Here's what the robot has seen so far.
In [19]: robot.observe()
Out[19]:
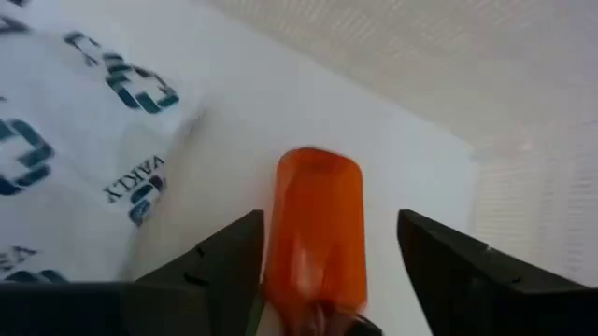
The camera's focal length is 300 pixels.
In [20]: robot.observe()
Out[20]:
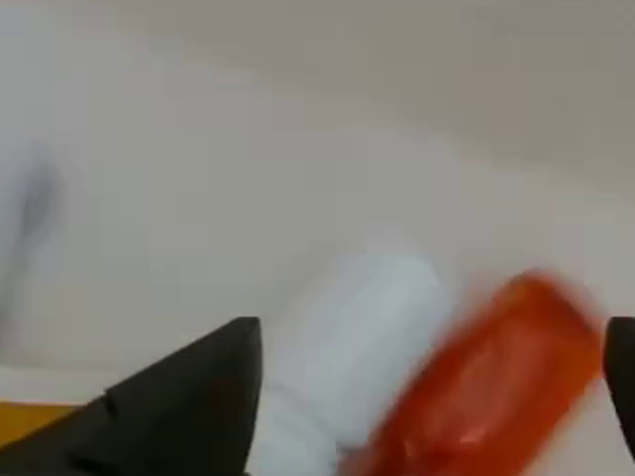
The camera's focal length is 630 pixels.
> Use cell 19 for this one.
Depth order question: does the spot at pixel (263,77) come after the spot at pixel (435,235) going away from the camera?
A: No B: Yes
B: Yes
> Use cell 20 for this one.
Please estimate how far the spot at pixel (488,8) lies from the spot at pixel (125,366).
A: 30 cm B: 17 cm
B: 17 cm
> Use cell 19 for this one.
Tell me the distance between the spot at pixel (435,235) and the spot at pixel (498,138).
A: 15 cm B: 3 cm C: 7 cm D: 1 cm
A: 15 cm
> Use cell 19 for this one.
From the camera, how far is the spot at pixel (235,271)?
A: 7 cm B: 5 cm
A: 7 cm
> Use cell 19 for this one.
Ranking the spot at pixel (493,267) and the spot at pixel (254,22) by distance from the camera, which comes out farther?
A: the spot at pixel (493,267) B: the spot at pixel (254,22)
B: the spot at pixel (254,22)
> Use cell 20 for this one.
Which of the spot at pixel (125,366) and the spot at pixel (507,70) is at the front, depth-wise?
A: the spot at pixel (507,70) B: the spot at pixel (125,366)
B: the spot at pixel (125,366)
